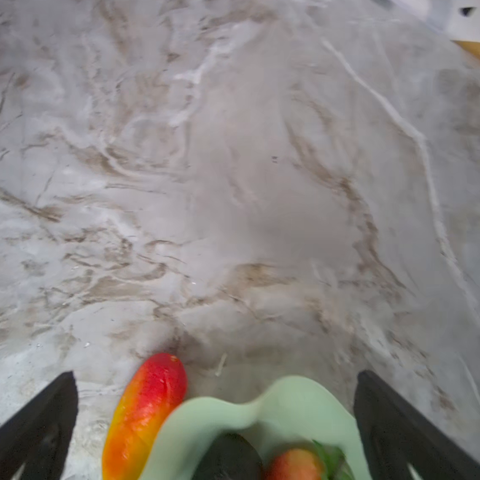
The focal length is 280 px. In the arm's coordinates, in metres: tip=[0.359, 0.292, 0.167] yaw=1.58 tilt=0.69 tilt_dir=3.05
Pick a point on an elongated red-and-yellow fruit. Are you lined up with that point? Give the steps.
Elongated red-and-yellow fruit: at (144, 411)
Going straight down, the gripper lands at: (200, 328)
Error right in the picture ≈ -0.038 m
Error up in the picture ≈ -0.046 m
Picture right, in the arm's axes = (cos(yaw), sin(yaw)) = (cos(1.58), sin(1.58)) = (-0.009, 1.000)
Picture up, in the arm's axes = (-sin(yaw), cos(yaw)) = (-1.000, -0.009)
Move = error right × picture right + error up × picture up = -0.038 × (-0.009, 1.000) + (-0.046) × (-1.000, -0.009) = (0.046, -0.038) m
Goal = tip + move = (0.359, 0.292) + (0.046, -0.038) = (0.405, 0.254) m
Distance to move = √(0.046² + (-0.038)²) = 0.060 m
Lined up (within 0.02 m)? 0.060 ≥ 0.02, so no
